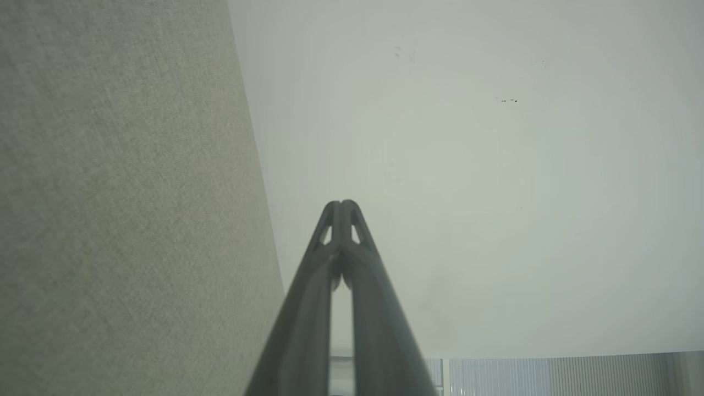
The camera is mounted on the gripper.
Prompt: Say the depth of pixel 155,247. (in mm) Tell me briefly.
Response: About 188 mm.

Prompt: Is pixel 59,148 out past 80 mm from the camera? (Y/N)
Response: Y

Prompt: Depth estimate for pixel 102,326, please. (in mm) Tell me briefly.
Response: 150 mm or so.

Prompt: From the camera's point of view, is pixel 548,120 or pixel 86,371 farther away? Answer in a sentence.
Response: Pixel 548,120 is more distant.

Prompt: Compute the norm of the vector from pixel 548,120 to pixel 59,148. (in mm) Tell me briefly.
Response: About 657 mm, straight-line.

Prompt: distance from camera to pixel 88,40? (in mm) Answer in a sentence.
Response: It's roughly 135 mm from the lens.

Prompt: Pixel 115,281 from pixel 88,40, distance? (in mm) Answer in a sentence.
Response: The distance is about 138 mm.

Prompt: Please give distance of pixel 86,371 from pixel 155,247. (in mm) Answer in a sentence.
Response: That's roughly 79 mm.

